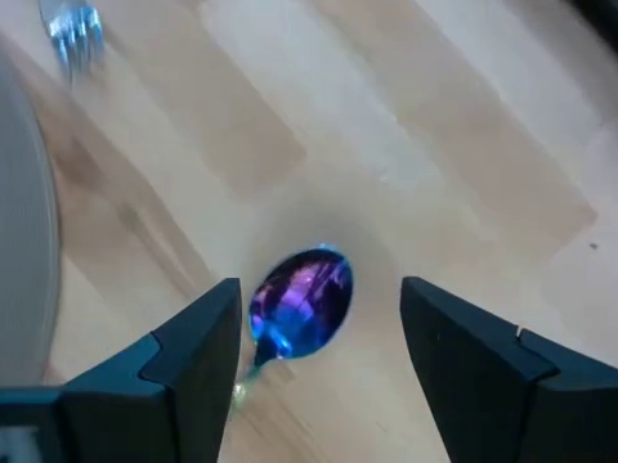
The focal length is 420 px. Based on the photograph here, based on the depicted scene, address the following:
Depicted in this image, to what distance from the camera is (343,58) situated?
0.207 metres

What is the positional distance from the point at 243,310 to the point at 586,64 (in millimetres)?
203

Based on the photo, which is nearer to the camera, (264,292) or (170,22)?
(264,292)

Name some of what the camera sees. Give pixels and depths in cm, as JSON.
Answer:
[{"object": "spoon bowl", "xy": [300, 302], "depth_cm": 18.0}]

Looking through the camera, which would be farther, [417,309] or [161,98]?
[161,98]

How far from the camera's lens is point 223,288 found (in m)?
0.095

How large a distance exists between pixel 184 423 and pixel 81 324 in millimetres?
182

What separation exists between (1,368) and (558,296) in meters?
0.284

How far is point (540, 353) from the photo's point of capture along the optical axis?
68mm

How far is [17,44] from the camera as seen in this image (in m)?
0.214

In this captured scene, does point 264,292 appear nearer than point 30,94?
Yes

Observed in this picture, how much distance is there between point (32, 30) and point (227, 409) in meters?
0.232

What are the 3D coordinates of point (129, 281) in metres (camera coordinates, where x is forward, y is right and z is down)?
(0.213, -0.093, 0.026)

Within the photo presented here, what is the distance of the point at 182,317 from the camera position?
0.264ft

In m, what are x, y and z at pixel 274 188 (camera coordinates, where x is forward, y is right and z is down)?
(0.209, -0.017, -0.022)

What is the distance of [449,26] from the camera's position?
20.5 centimetres

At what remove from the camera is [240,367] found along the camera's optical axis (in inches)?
8.29

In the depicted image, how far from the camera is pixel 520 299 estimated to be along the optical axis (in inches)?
8.06
